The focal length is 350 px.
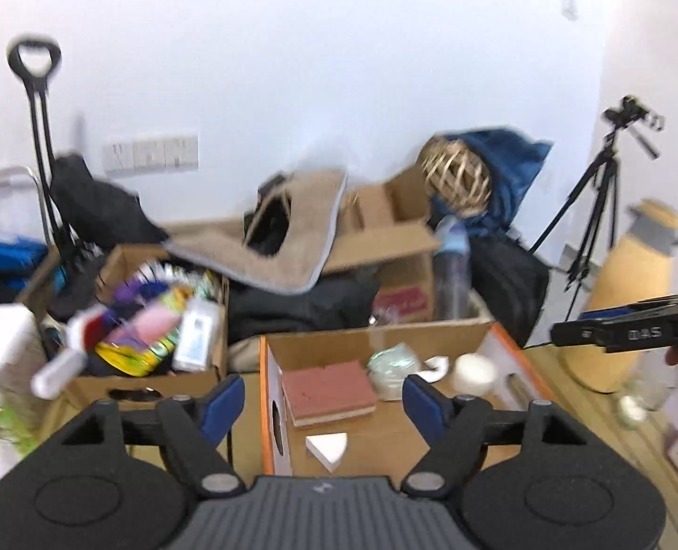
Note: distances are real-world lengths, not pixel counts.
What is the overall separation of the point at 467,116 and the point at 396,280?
60.1cm

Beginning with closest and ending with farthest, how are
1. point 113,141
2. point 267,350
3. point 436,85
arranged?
point 267,350 < point 113,141 < point 436,85

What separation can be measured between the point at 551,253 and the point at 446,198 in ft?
2.235

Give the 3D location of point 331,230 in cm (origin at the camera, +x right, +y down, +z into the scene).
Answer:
(-1.2, -7.2, 56.2)

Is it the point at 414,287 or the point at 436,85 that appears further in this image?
the point at 436,85

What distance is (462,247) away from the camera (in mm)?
627

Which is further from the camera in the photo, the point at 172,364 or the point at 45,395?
the point at 172,364

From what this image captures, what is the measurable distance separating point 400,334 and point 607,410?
0.369 metres

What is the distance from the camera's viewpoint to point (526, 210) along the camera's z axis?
1081mm

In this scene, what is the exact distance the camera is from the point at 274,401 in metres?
0.349

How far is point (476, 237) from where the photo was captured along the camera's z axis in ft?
2.666

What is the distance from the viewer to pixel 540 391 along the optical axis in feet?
1.155

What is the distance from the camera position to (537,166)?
0.784 meters

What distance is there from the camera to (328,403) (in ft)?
1.196

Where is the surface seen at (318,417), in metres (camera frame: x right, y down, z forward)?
(-0.021, 0.153, 0.355)

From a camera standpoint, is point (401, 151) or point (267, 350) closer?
point (267, 350)

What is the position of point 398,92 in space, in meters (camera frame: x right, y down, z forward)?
(0.156, -0.473, 0.813)

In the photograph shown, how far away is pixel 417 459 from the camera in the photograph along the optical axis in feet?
1.105

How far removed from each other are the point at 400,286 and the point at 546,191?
2.770 feet

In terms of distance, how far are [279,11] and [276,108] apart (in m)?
0.253

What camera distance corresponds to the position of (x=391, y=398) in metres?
0.399

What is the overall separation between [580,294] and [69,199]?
1.563 metres

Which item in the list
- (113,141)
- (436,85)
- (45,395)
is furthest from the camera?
(436,85)
